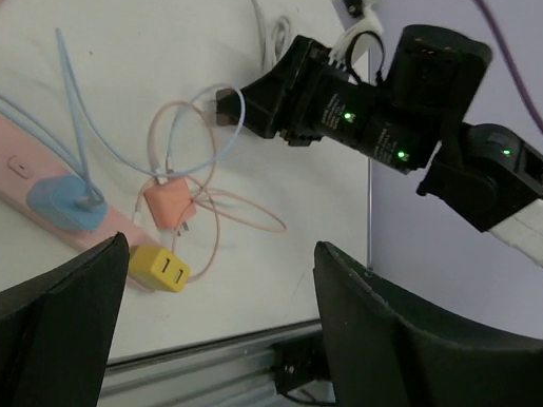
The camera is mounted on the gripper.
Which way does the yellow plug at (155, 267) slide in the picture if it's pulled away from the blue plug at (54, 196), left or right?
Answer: right
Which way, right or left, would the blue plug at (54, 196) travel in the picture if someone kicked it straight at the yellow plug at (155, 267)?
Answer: right
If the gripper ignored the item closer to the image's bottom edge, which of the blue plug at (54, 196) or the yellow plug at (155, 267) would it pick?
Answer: the blue plug
